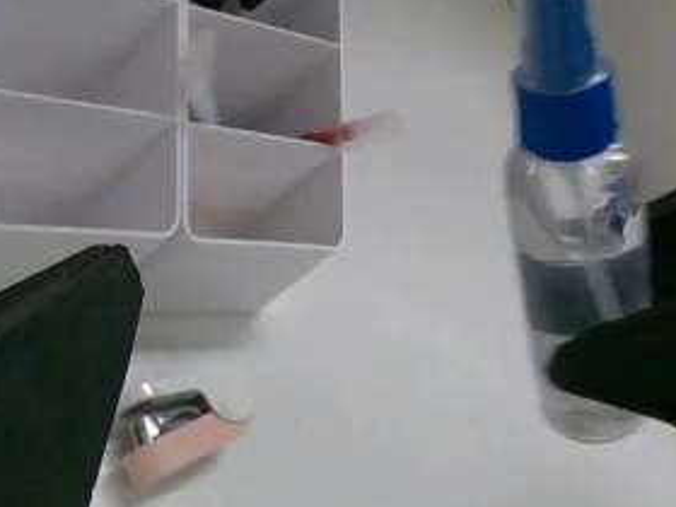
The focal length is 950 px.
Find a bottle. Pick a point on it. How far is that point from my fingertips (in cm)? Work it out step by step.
Where the fingertips would meet: at (418, 263), depth ≈ 14.9 cm
Bottle: at (575, 220), depth ≈ 20.9 cm
Ahead = object depth − fingertip depth = 20.9 − 14.9 = 6.0 cm
Right of the fingertips ≈ 3.2 cm
Down from the fingertips ≈ -0.3 cm
Straight-line distance = √(ahead² + right² + down²) = √(6.0² + 3.2² + (-0.3)²) = 6.8 cm
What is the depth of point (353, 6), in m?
0.754
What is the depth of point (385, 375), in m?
0.542
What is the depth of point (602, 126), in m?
0.199
